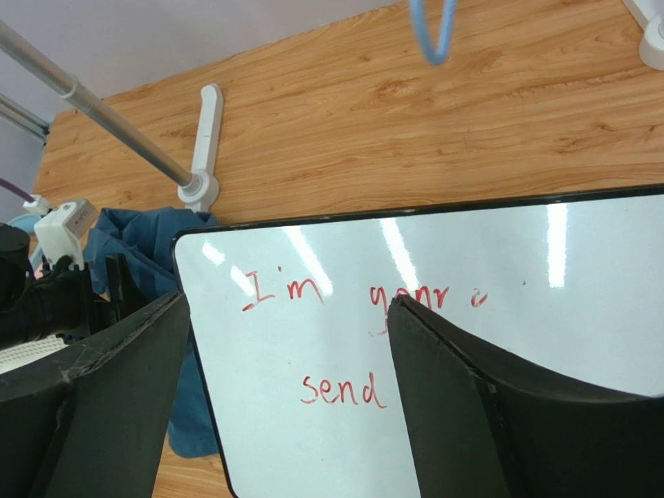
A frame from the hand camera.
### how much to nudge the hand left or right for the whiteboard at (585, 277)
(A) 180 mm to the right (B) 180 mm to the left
A

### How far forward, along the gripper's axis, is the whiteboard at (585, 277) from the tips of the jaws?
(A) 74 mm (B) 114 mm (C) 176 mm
A

